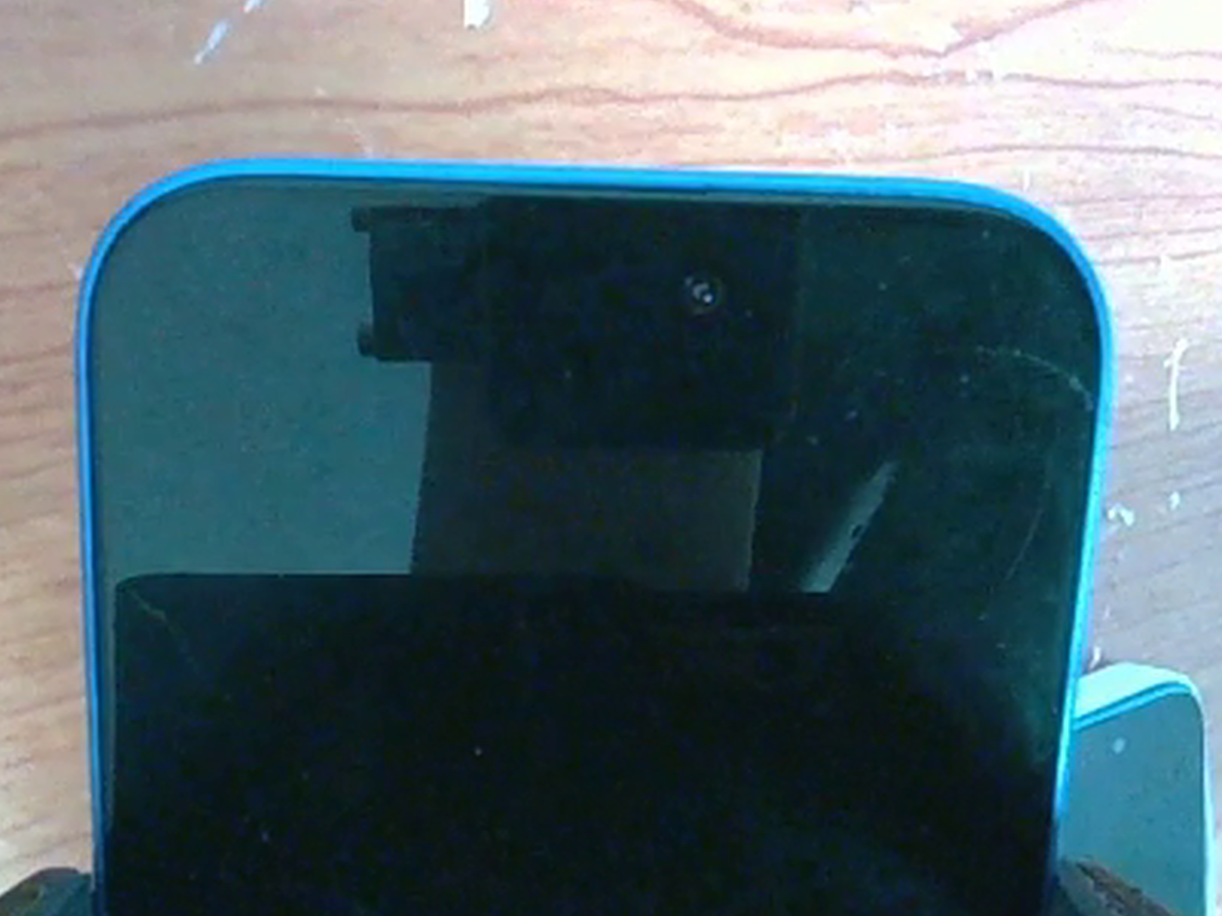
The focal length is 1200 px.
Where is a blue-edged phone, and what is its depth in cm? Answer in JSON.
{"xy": [594, 545], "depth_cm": 8.5}
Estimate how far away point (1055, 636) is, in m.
0.087
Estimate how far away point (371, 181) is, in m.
0.081
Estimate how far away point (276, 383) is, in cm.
8.3
